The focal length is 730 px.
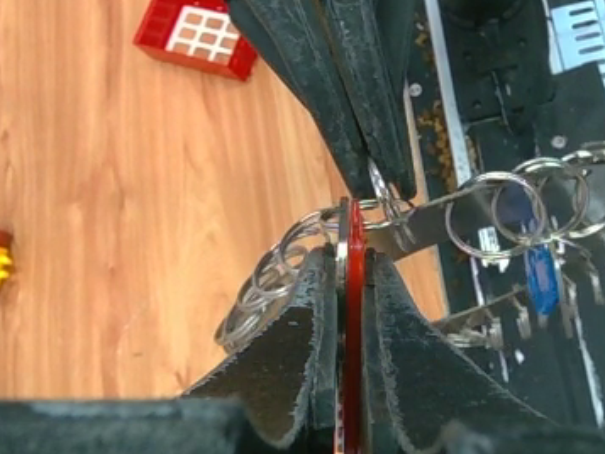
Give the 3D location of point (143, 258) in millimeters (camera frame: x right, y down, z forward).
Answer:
(-125, 24, 597)

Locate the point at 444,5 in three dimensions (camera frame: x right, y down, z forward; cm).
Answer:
(10.5, -16.3, 52.4)

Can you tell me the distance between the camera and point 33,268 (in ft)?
2.079

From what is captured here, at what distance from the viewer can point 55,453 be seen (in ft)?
0.113

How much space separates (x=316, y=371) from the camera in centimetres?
8.6

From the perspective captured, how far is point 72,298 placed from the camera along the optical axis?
2.012 ft

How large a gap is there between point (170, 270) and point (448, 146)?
0.773ft

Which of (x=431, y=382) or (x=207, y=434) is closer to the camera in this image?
(x=207, y=434)

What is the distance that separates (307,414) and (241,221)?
50.3 cm

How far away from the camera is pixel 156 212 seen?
60.3 cm

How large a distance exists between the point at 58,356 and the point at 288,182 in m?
0.232

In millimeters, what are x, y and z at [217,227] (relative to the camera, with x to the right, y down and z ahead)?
(-65, 0, 580)

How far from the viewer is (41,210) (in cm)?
64.5

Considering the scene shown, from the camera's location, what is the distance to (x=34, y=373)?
610 millimetres

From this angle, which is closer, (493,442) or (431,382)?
(493,442)

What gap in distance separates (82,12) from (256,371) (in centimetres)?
66.4

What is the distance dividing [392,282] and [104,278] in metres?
0.517

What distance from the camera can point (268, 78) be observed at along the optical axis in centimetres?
59.3

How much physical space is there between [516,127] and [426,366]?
1.457 feet

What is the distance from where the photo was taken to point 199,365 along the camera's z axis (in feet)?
1.836
